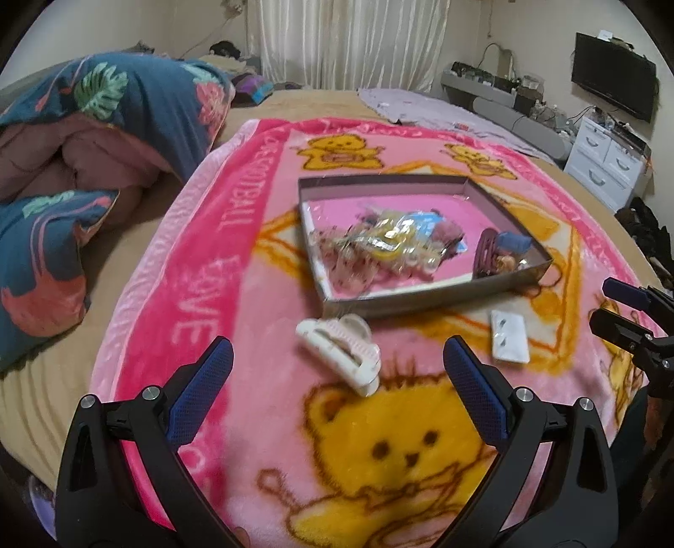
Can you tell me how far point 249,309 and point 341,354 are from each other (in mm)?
107

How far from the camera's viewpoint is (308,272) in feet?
0.906

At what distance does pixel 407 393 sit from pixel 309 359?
0.275ft

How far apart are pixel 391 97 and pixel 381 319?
1.431 metres

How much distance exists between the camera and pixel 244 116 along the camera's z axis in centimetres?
85.2

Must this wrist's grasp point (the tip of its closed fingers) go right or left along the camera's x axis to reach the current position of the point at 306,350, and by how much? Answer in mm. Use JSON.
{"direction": "left", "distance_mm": 24}

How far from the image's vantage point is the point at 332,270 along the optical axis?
0.264 m

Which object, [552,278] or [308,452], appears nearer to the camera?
[308,452]

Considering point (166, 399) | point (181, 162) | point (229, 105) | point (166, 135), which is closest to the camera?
point (166, 399)

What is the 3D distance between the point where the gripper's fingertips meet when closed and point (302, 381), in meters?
0.082

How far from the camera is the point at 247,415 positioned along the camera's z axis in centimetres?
16.4

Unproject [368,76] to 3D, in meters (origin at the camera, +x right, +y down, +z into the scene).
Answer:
(0.344, -2.004, 2.158)

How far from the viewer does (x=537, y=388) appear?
169 mm

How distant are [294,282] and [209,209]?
21.0 centimetres

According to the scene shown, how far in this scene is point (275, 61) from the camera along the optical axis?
1.934 meters

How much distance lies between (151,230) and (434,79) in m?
3.162

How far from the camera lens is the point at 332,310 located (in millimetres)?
208

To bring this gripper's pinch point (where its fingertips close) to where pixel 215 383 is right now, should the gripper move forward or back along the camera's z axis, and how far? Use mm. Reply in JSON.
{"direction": "back", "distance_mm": 41}

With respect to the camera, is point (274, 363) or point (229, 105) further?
point (229, 105)

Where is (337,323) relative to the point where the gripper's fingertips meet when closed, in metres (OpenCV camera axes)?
(0.001, 0.008, 0.073)

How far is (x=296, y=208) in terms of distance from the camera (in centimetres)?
36.5

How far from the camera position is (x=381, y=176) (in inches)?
15.05

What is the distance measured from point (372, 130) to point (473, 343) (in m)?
0.646

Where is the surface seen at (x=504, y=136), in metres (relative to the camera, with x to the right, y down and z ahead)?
(0.686, -0.536, 0.792)

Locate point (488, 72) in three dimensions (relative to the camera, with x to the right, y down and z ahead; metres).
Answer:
(1.758, -2.261, 1.959)

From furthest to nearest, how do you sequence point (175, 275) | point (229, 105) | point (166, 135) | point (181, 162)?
point (229, 105)
point (181, 162)
point (166, 135)
point (175, 275)

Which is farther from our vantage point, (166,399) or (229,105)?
(229,105)
